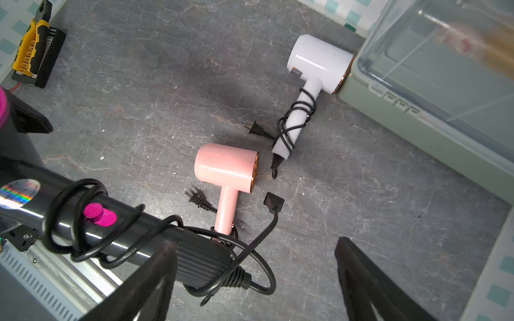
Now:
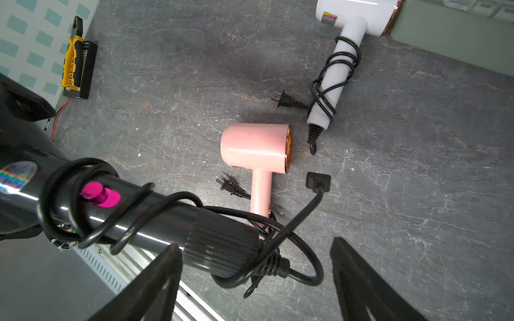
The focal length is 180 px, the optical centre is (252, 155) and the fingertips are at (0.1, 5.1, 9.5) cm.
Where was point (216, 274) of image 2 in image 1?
[191, 284]
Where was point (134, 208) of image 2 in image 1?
[129, 228]
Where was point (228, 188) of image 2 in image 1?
[196, 201]
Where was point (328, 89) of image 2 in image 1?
[290, 128]
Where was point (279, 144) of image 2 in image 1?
[248, 167]
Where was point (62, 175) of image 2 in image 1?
[67, 195]
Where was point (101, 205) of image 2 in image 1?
[98, 223]
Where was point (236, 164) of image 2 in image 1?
[207, 181]
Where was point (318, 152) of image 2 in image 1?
[278, 177]
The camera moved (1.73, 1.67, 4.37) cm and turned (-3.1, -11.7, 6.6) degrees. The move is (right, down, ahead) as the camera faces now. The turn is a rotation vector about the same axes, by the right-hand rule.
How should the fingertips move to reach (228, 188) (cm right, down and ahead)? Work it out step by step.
Same point in image 1: (196, 201)
Lens distortion: small, but non-square pixels can throw off triangulation
Depth: about 33.8 cm
Right of the camera: about -4.6 cm
Down from the camera: about 5.8 cm
From the fingertips = (right, down, depth) - fingertips = (-4.6, 5.8, 33.8) - (0.1, 5.1, 9.5) = (-4.7, 0.7, 24.3) cm
Between the fingers? no
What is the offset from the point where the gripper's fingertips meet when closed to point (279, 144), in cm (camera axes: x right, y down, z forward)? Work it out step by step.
Same point in image 1: (248, 167)
Lens distortion: small, but non-square pixels can throw off triangulation
Depth: about 26.4 cm
Right of the camera = (x - centre x) * depth / focal length = (279 - 252) * 26.4 / 180 = 4.0 cm
Down from the camera = (y - centre y) * depth / focal length = (144 - 155) * 26.4 / 180 = -1.6 cm
From the fingertips = (right, down, depth) - fingertips = (4.0, -1.6, 26.4) - (0.1, 5.1, 9.5) = (3.9, -6.7, 16.9) cm
Between the fingers? no
